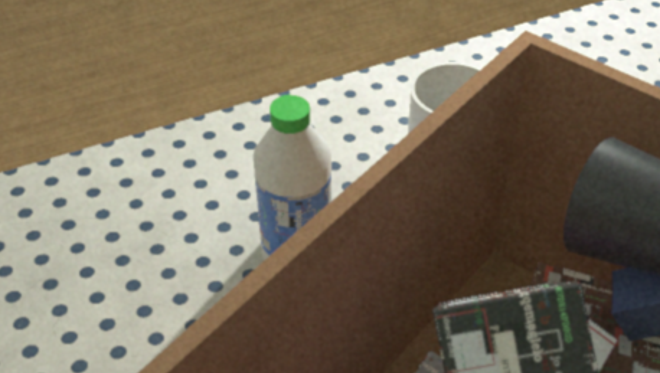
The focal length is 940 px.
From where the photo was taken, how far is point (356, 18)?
267.1cm

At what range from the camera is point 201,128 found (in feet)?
3.028

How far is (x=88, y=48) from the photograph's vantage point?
101.13 inches

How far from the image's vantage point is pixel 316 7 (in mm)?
2707

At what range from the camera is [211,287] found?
779 mm

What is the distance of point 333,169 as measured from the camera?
2.890 ft

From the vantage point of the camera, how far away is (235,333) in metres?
0.494

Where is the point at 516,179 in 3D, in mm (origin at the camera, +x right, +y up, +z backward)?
(147, 6, -733)

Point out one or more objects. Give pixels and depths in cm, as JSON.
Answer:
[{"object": "block", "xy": [644, 304], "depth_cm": 56.6}, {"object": "bottle", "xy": [290, 173], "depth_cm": 71.0}]

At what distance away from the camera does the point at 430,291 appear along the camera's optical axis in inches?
28.08
